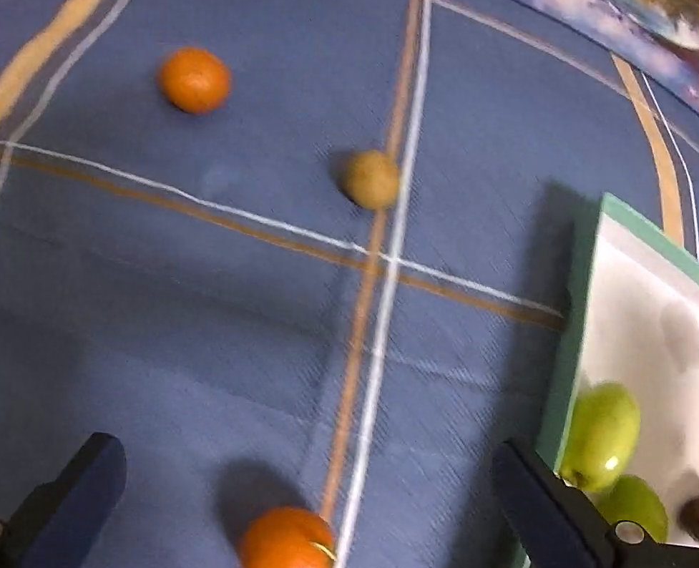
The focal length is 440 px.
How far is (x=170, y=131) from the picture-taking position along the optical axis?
0.19 metres

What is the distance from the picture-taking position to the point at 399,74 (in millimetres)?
234

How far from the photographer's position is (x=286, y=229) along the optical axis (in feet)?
0.61

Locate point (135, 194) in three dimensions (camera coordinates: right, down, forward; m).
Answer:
(-0.094, -0.041, 0.175)

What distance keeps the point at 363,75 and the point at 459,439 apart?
194mm

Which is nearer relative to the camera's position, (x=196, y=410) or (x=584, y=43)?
(x=196, y=410)

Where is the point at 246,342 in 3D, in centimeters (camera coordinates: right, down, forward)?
(-4.0, 2.3, 16.6)

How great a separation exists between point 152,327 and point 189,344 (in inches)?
0.66

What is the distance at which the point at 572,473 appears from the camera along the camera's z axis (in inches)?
5.93

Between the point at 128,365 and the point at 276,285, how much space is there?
0.07 meters

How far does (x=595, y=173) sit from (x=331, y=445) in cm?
22.9

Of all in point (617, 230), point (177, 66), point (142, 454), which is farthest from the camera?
point (617, 230)

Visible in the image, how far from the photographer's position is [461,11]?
28.1 cm

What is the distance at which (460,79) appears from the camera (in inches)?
9.63

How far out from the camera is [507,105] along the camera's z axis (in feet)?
0.81

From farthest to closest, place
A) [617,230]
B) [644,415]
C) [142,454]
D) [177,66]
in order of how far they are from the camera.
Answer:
[617,230] → [644,415] → [177,66] → [142,454]

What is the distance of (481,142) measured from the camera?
0.23m

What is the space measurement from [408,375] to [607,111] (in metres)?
0.26

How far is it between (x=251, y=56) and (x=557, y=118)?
196mm

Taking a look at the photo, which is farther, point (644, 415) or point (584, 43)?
point (584, 43)

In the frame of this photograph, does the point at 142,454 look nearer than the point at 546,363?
Yes

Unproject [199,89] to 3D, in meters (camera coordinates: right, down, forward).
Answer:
(-0.066, -0.091, 0.179)

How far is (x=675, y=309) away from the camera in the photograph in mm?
227
